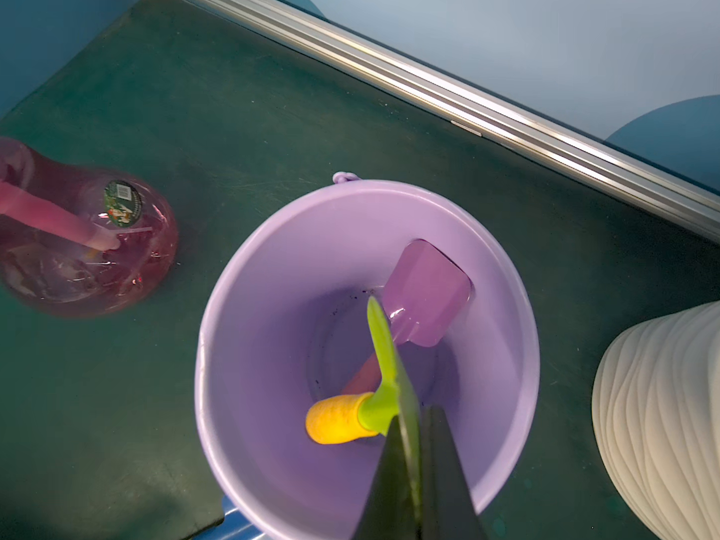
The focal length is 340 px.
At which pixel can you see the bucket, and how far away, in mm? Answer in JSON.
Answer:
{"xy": [210, 326], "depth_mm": 224}

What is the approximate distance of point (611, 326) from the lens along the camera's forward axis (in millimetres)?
367

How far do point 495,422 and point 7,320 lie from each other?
1.744ft

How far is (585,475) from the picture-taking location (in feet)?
1.080

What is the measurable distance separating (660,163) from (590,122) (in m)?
0.096

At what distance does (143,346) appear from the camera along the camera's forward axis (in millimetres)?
410

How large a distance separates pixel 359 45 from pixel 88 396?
1.595ft

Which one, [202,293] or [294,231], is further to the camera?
[202,293]

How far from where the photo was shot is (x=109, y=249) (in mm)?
340

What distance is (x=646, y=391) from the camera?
0.247 meters

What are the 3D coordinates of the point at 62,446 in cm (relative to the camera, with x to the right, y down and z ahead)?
(-29.4, 16.3, 38.6)

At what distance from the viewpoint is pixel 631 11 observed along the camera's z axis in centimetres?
24.7

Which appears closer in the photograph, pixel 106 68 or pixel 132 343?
pixel 132 343

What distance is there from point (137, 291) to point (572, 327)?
0.483 meters

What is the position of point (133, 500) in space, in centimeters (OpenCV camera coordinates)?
(-21.3, 20.5, 36.5)

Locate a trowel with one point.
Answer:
(339, 418)

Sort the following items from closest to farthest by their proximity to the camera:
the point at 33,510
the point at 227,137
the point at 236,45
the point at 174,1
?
1. the point at 33,510
2. the point at 227,137
3. the point at 236,45
4. the point at 174,1

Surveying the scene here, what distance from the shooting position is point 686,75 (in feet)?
0.869

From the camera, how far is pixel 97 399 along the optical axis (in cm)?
39.7
